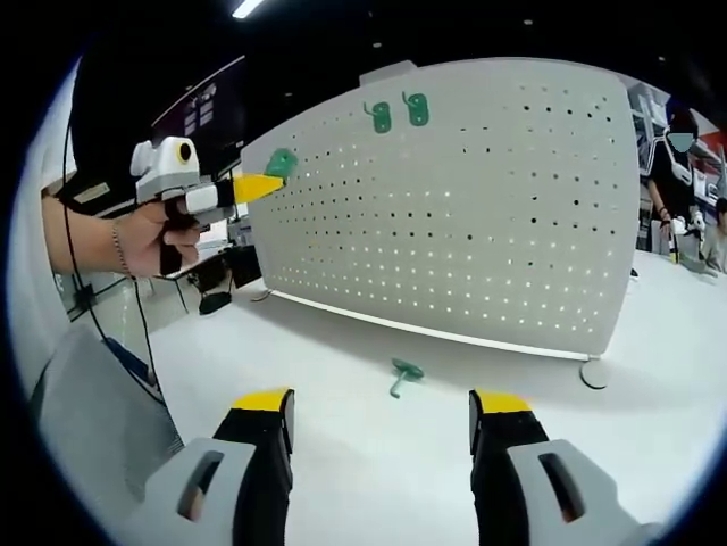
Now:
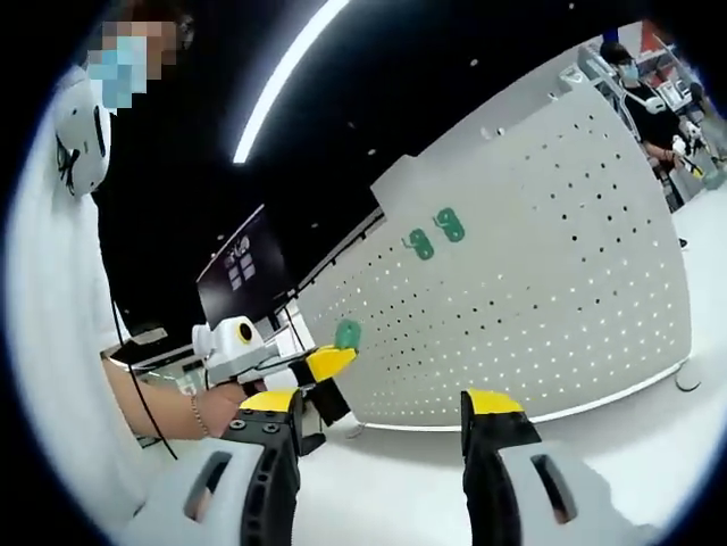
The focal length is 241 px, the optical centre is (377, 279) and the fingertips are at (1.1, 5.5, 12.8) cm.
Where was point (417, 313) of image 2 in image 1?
[354, 191]
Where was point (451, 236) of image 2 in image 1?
[414, 119]
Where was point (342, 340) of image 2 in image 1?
[273, 166]
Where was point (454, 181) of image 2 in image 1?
[440, 76]
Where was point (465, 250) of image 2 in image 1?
[422, 140]
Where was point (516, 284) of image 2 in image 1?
[458, 201]
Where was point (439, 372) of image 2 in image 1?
[356, 263]
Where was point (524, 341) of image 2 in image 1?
[446, 265]
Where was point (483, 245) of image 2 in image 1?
[442, 145]
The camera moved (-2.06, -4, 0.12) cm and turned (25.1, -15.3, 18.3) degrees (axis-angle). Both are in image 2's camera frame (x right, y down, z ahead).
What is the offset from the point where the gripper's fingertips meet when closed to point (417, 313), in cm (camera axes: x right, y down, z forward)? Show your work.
Same point in image 1: (354, 191)
Lens distortion: too large to triangulate
Depth by eye ≈ 35.6 cm
Right of the camera = (x − centre x) × depth / focal length = (417 − 377) × 35.6 / 241 = 5.9 cm
Down from the camera = (y − centre y) × depth / focal length = (313 − 279) × 35.6 / 241 = 5.0 cm
Offset = (right, down, depth) − fingertips = (5.9, 5.0, 35.6) − (1.1, 5.5, 12.8) = (4.8, -0.5, 22.8) cm
Between the fingers? no
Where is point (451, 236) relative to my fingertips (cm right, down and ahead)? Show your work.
Same point in image 1: (414, 119)
Lens distortion: too large to triangulate
Depth by eye ≈ 29.4 cm
Right of the camera ≈ 9.4 cm
Down from the camera ≈ -5.5 cm
Offset = (right, down, depth) − fingertips = (9.4, -5.5, 29.4) − (1.1, 5.5, 12.8) = (8.3, -11.0, 16.6) cm
Between the fingers? no
